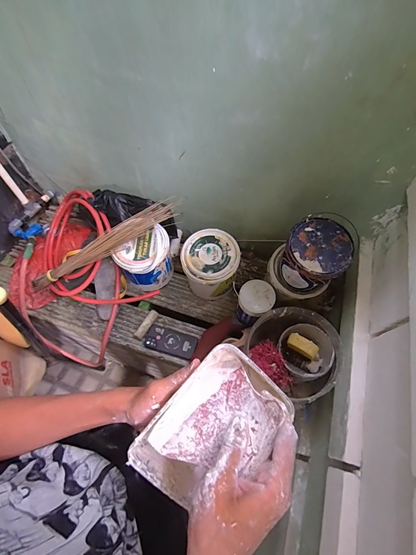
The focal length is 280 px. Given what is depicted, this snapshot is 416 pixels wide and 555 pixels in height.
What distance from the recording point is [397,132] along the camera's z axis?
566 millimetres

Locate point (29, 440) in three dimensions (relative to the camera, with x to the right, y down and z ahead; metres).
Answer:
(-0.223, 0.204, 0.354)

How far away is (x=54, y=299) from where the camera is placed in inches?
39.60

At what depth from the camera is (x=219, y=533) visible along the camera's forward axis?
21.5cm

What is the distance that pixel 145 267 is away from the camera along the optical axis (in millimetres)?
862

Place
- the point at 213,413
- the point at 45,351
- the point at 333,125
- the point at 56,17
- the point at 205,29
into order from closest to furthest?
the point at 213,413, the point at 205,29, the point at 333,125, the point at 56,17, the point at 45,351

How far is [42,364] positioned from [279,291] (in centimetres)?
86.7

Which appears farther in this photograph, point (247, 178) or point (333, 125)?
point (247, 178)

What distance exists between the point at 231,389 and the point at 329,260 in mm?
479

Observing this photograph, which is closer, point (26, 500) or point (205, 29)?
point (26, 500)

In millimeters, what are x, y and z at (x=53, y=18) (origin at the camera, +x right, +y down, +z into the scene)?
(-362, -608, 665)

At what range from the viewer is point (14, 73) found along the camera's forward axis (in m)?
0.812

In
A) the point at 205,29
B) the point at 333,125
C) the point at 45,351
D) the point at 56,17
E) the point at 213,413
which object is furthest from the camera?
the point at 45,351

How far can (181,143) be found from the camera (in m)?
0.763

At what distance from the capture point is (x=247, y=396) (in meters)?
0.291

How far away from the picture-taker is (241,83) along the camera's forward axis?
0.581 meters

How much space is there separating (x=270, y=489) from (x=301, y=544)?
0.745 metres

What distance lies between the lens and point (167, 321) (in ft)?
3.257

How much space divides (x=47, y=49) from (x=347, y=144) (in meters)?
0.801

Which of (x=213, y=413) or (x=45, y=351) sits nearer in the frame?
(x=213, y=413)

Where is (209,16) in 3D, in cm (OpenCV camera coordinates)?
(0.3, -46.3, 50.2)

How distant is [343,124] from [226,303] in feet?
2.086
